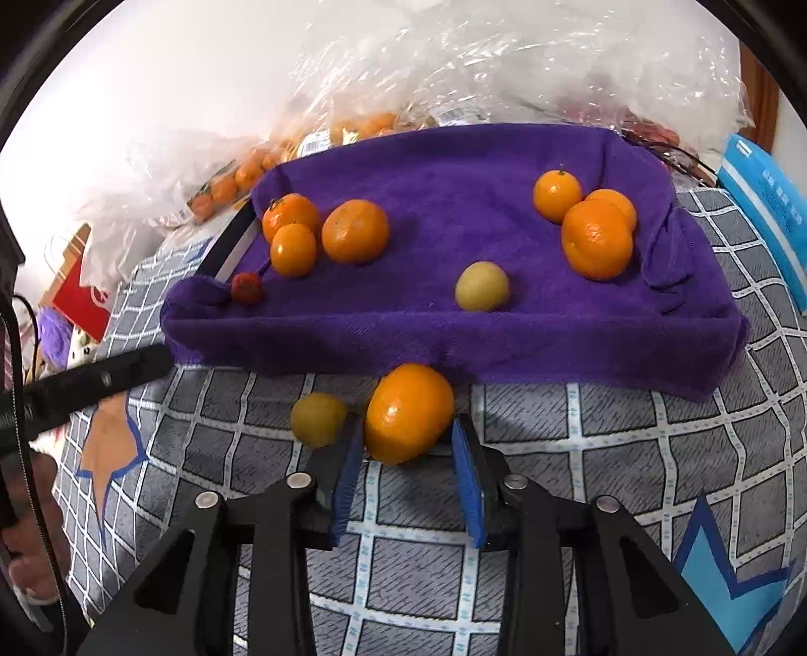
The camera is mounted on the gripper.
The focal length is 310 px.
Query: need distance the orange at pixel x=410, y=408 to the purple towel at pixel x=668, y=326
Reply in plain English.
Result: That's roughly 10.3 cm.
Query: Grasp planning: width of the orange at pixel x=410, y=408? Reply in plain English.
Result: Looks like 4.0 cm.
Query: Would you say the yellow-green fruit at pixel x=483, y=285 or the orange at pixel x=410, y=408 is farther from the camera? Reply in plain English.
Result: The yellow-green fruit, I'd say.
